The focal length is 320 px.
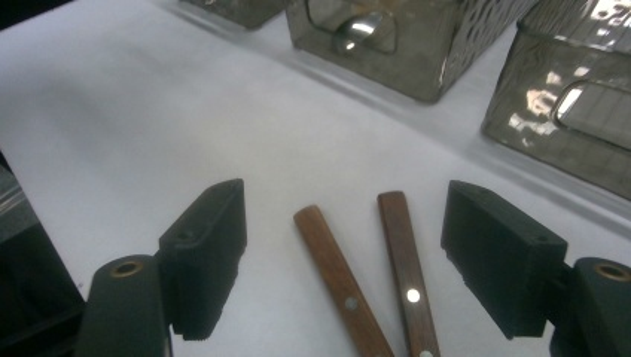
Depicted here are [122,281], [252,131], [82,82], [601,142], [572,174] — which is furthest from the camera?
[82,82]

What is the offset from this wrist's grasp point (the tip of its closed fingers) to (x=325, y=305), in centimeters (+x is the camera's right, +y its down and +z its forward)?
(-0.4, 5.9, 5.4)

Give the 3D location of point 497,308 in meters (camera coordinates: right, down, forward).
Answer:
(0.044, 0.031, 0.077)

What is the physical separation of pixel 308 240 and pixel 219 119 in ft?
0.447

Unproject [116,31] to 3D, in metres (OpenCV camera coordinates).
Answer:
(-0.226, -0.167, 0.366)

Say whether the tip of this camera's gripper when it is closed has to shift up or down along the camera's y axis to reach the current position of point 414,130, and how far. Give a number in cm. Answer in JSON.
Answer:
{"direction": "up", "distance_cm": 4.1}

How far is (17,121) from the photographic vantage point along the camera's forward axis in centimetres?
29.2

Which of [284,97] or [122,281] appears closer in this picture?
[122,281]

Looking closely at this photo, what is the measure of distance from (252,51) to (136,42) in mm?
141

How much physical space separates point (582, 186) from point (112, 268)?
23.1 centimetres

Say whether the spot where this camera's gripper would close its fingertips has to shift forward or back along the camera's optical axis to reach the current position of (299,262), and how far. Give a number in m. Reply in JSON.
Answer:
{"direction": "forward", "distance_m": 0.069}

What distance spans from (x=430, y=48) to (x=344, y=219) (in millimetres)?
121

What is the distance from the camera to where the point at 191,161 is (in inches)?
9.33

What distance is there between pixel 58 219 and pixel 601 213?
337 mm

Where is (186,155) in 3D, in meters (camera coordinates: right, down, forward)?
(-0.096, -0.017, 0.241)

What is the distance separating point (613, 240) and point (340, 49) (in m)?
0.214

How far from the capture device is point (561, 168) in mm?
191

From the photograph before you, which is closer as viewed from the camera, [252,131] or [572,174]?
[572,174]

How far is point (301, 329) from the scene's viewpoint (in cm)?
16.1

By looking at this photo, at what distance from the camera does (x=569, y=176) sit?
192 mm

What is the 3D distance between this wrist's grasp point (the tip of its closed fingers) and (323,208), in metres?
0.089

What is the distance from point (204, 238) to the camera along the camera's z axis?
69 millimetres

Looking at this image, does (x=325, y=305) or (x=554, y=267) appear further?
(x=325, y=305)

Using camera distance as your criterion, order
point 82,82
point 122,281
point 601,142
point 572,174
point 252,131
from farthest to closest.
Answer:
1. point 82,82
2. point 252,131
3. point 572,174
4. point 601,142
5. point 122,281

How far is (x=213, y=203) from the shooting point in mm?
84

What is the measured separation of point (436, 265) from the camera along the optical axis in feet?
0.562

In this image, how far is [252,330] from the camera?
0.536 ft
